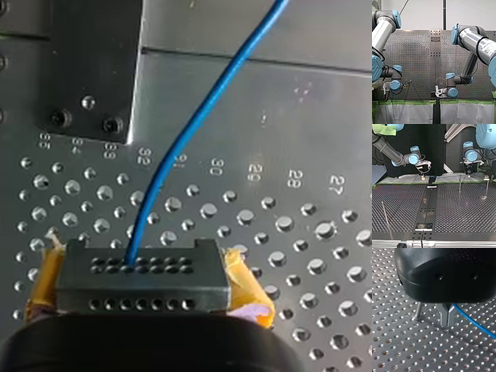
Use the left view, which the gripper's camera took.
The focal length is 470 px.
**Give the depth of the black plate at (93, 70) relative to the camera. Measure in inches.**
It's 9.8in away.

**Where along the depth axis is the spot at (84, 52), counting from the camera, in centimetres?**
24.7cm or so.

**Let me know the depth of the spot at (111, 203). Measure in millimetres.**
Around 266mm.

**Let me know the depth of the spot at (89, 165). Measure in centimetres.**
Its depth is about 26.2cm.

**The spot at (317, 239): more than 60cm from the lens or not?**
No.

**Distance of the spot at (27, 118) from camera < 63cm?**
Yes.

